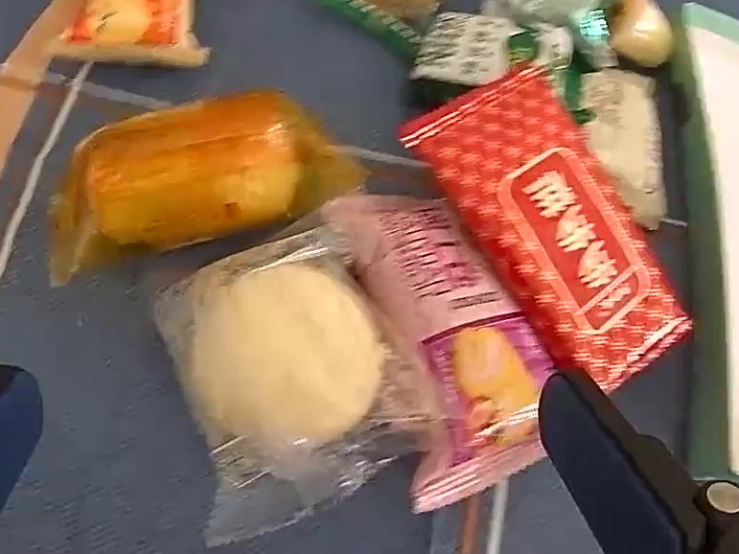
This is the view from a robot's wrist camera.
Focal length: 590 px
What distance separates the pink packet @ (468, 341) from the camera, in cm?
16.4
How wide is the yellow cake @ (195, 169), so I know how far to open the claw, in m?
0.045
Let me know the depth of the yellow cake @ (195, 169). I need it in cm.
18.4
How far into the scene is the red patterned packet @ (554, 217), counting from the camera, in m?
0.178
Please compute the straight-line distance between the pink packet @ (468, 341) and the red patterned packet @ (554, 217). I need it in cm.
5.1
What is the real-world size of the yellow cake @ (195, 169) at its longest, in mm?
97
